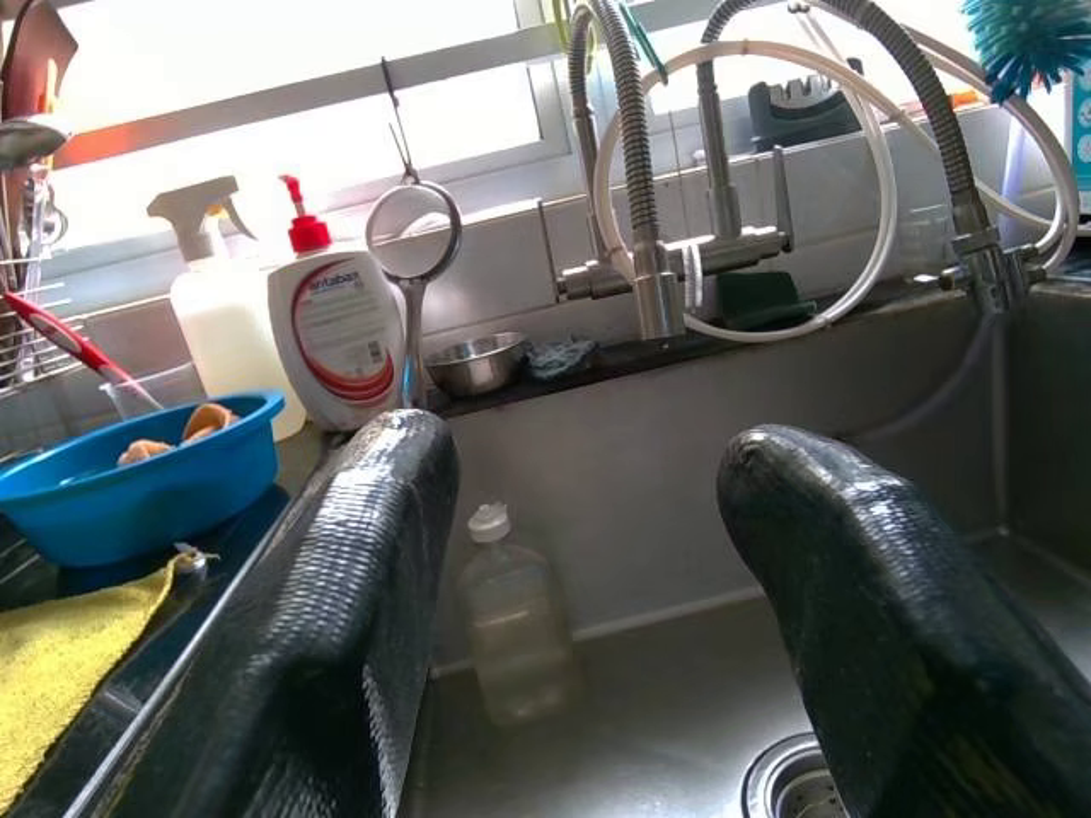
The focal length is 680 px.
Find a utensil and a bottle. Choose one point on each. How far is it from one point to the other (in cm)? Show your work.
Utensil: pixel (483, 365), depth ≈ 52.1 cm
Bottle: pixel (517, 629), depth ≈ 50.2 cm
Difference in the image plane ≈ 19.8 cm
Depth difference = 52.1 - 50.2 = 1.9 cm
Total distance = √(difference in the image plane² + depth difference²) = √(19.8² + 1.9²) = 19.9 cm
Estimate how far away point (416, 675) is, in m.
0.074
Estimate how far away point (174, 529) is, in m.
0.361
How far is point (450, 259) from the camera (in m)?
0.532
